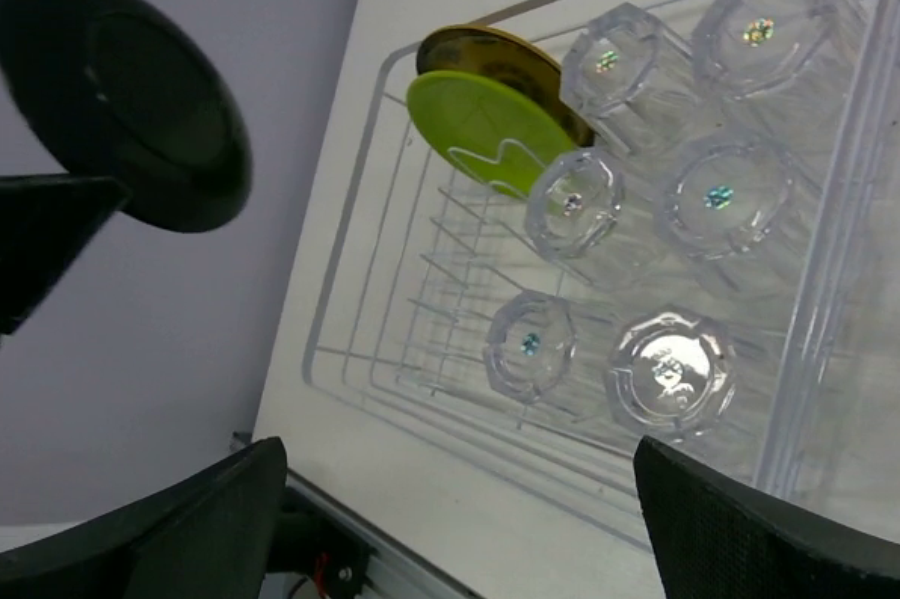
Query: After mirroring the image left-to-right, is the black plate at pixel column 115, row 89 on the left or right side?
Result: right
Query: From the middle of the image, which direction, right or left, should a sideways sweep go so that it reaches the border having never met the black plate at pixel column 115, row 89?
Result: right
